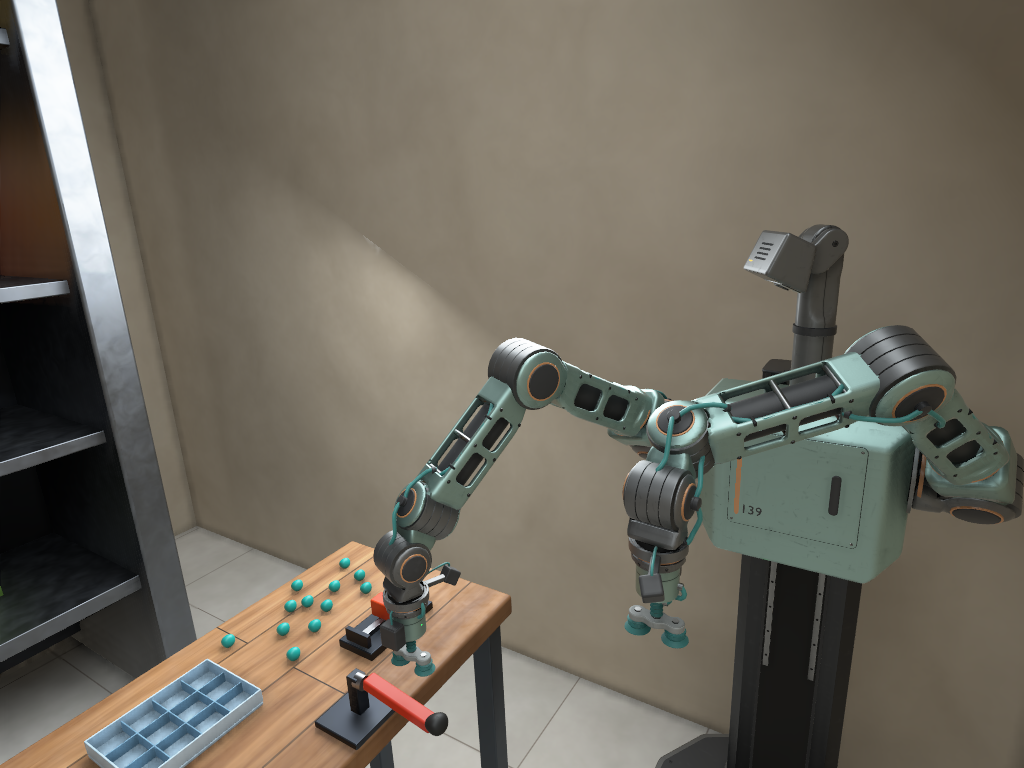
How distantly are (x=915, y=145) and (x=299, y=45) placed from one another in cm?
187.5

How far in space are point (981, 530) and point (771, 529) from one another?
74.3 cm

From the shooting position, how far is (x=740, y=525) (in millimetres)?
1102

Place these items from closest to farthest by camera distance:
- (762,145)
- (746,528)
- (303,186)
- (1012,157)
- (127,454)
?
(746,528) → (1012,157) → (762,145) → (127,454) → (303,186)

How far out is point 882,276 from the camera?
1.419 meters

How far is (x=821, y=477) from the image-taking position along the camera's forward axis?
3.304 ft

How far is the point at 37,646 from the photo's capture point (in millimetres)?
2341

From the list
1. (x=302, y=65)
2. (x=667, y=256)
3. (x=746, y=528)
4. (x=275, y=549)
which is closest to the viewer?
(x=746, y=528)

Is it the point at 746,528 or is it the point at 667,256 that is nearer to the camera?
the point at 746,528

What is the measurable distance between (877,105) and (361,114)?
149.5 centimetres

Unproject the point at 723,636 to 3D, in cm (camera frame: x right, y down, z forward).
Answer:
(62.8, 75.0, 187.8)

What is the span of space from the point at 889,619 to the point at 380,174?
6.456ft

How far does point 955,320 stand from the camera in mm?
1369

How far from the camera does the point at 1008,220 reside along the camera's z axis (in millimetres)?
1277

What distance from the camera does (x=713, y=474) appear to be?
110.6 cm

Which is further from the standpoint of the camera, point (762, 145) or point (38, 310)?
point (38, 310)

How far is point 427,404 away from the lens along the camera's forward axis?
226.4cm

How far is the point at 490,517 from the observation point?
2.248 metres

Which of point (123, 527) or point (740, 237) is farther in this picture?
point (123, 527)

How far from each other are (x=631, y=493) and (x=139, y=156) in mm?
2952

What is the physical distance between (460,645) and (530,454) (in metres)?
0.881

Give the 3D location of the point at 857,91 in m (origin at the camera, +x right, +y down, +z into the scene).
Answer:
(0.739, -0.626, 1.353)

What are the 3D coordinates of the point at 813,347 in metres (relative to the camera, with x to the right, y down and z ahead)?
(0.483, -0.058, 1.013)
